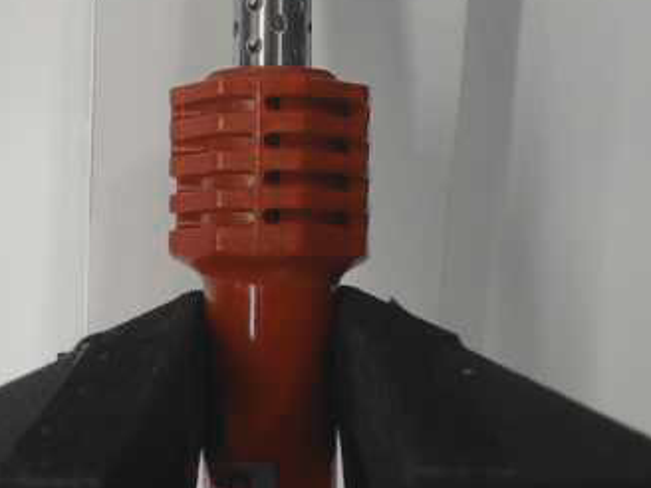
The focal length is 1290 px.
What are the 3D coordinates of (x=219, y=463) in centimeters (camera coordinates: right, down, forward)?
(-1.3, 2.6, 15.1)

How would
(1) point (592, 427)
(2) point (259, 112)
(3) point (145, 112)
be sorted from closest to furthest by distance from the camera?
(1) point (592, 427), (2) point (259, 112), (3) point (145, 112)

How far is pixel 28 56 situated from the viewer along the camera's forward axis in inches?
8.40

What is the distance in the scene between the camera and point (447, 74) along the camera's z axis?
0.695 feet

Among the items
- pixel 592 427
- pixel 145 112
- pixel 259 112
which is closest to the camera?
pixel 592 427

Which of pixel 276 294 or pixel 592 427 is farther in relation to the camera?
pixel 276 294

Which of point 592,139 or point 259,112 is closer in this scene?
point 259,112

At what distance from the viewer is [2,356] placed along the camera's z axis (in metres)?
0.223

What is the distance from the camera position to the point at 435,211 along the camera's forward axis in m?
0.217

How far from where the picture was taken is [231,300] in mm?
151

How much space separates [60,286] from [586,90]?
0.317 ft

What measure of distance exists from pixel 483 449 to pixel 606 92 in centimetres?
14.4

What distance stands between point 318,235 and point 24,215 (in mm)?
87

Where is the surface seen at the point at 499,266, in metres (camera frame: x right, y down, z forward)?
(0.031, 0.004, 0.228)

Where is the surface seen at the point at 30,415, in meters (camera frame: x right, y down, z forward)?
(-0.023, 0.014, 0.100)

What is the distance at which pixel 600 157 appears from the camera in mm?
227

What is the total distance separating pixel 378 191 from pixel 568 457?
0.125 m

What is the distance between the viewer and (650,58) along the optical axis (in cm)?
22.5

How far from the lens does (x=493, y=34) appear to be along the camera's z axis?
22.1 centimetres

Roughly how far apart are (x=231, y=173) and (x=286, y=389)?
26 mm

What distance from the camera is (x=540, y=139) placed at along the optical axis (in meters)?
0.225

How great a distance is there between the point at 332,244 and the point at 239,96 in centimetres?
2.0

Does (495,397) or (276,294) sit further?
(276,294)
